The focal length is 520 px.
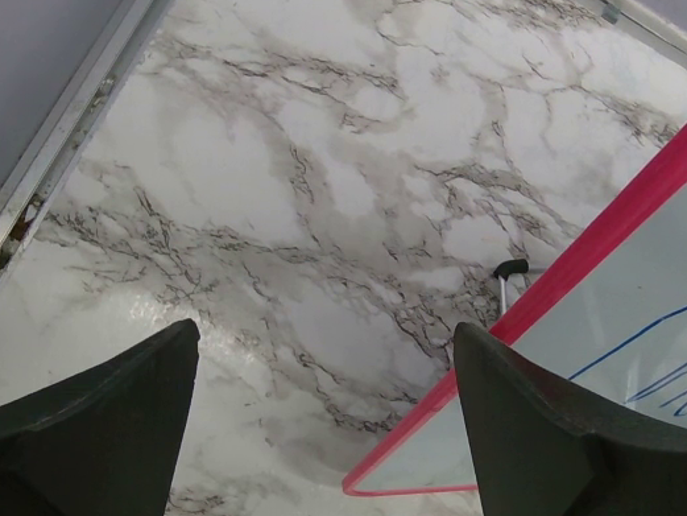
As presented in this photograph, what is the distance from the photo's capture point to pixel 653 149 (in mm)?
441

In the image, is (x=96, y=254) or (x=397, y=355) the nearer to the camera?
(x=96, y=254)

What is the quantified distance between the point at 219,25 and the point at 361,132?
0.123 metres

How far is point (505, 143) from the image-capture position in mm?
403

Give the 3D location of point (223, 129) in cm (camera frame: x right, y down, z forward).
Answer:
(-8.0, -8.5, 34.6)

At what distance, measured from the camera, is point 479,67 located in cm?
41.2

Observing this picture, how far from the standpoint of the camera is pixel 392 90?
387 millimetres

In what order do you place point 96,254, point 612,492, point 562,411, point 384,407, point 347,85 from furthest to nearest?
point 347,85, point 384,407, point 96,254, point 562,411, point 612,492

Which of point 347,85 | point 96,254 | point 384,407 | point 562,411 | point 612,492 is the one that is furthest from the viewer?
point 347,85

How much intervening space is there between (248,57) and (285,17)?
4.4cm

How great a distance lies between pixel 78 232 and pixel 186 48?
14.4cm

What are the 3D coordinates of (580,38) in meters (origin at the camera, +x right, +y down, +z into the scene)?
(0.207, -0.190, 0.448)

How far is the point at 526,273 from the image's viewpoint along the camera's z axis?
1.256ft

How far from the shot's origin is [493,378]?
0.109 meters

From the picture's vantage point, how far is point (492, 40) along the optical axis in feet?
1.384

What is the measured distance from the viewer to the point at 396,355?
1.127 ft

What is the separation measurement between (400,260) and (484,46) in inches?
7.75

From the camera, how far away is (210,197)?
1.097 feet

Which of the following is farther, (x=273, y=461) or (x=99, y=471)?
(x=273, y=461)

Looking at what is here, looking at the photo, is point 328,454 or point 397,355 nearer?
point 328,454

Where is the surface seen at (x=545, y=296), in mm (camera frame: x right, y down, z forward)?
(52, 10, 131)

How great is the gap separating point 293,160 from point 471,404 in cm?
25.7

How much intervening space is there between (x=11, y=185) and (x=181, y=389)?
10.55 inches
